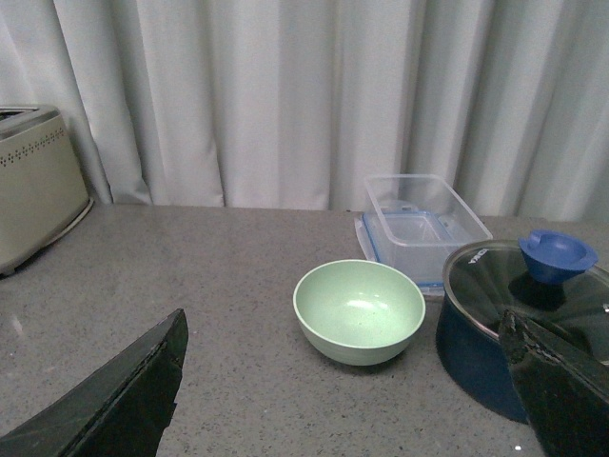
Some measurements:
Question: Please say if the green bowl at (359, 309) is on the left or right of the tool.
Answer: Right.

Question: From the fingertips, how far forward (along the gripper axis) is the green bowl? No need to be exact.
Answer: 27 cm.

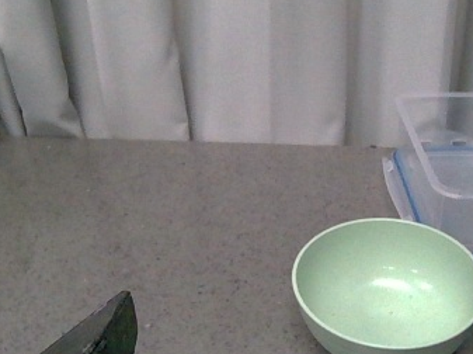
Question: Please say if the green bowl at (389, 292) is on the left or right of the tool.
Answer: Right.

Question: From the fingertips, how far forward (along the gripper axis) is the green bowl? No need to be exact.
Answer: 27 cm.

